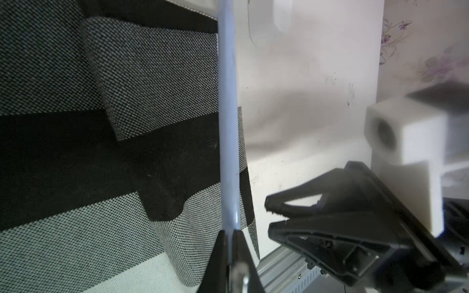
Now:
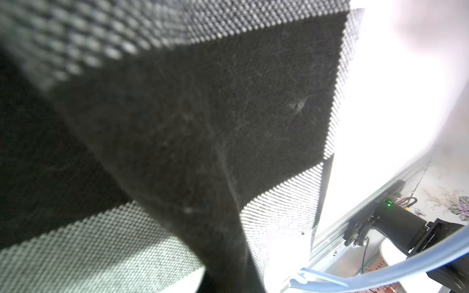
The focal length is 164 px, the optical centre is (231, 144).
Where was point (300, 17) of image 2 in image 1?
[211, 111]
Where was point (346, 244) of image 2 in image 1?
[309, 267]
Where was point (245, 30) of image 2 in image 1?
[189, 117]
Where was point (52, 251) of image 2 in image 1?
[100, 211]
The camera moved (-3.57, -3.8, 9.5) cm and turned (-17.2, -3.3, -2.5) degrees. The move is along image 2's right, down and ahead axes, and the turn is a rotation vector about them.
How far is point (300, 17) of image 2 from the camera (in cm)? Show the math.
Same point in image 1: (211, 111)
Lens distortion: small, but non-square pixels can throw off triangulation
Depth: about 6.2 cm
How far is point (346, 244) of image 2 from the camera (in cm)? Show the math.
Same point in image 1: (309, 267)
Lens distortion: small, but non-square pixels can throw off triangulation
Depth: about 32.0 cm
